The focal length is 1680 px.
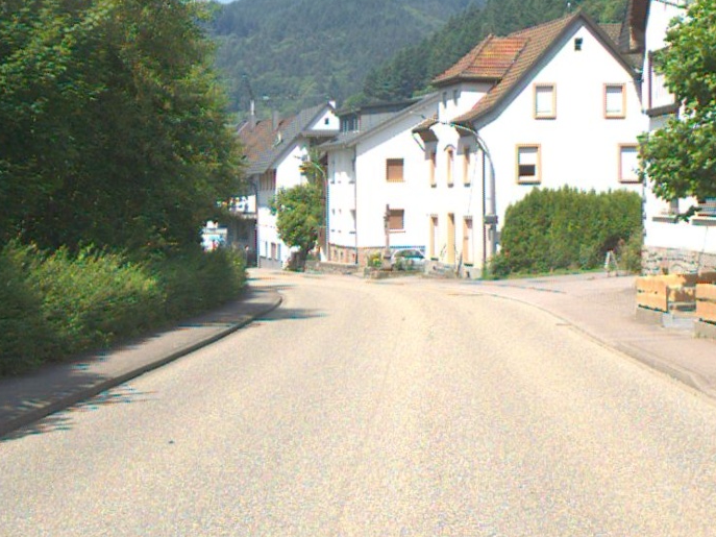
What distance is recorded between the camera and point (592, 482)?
1161cm

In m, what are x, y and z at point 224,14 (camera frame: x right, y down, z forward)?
(-3.13, -5.66, 39.15)

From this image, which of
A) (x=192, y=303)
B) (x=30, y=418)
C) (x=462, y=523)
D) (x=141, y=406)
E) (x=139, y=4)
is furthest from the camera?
(x=192, y=303)

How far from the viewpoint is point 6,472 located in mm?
12971

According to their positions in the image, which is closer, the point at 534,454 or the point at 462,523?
the point at 462,523

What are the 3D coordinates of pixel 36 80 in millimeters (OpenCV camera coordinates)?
(-5813, -3238, 30404)

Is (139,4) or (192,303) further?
(192,303)

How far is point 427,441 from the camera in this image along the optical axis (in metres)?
13.9

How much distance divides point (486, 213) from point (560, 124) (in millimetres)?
5447

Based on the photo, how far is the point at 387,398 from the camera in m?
17.8

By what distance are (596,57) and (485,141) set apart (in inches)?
261

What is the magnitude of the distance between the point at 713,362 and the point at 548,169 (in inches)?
2282

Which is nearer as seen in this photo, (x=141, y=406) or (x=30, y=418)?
(x=30, y=418)

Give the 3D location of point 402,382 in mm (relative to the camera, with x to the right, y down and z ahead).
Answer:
(533, 1278, 19919)

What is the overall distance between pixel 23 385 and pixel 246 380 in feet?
9.44

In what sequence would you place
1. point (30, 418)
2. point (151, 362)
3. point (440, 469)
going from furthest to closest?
point (151, 362)
point (30, 418)
point (440, 469)

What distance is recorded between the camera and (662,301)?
32.6 meters

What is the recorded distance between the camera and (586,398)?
59.0 ft

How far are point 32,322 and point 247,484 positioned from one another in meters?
10.1

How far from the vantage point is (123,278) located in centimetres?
2888

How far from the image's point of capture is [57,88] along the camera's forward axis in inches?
1227

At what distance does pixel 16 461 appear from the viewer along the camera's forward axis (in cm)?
1382

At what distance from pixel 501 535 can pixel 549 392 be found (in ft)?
30.8
